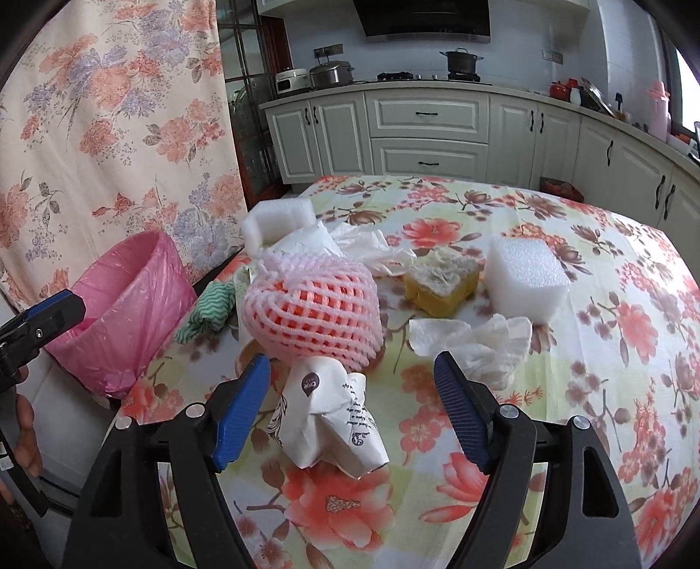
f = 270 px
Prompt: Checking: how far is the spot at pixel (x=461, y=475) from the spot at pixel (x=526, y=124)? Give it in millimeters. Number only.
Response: 1680

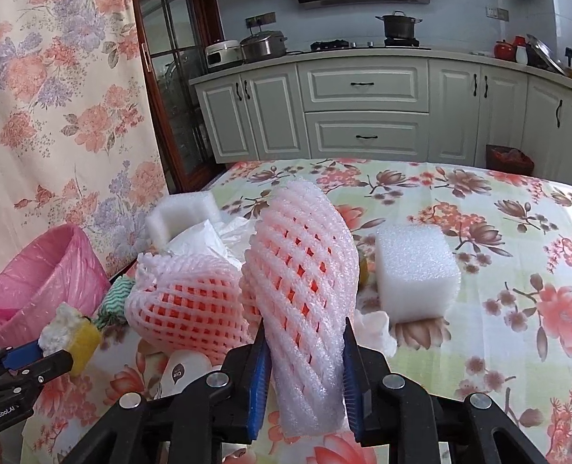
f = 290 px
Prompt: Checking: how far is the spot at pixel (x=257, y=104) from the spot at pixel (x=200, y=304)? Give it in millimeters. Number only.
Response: 1775

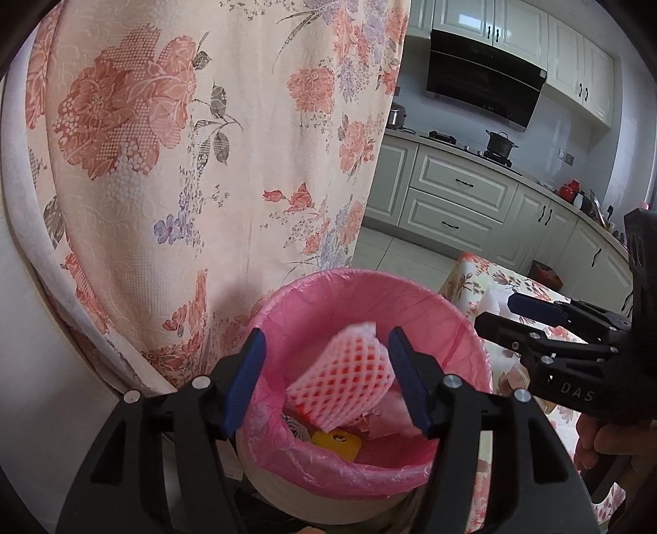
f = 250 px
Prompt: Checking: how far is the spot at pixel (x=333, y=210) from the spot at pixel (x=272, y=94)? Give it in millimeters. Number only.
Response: 291

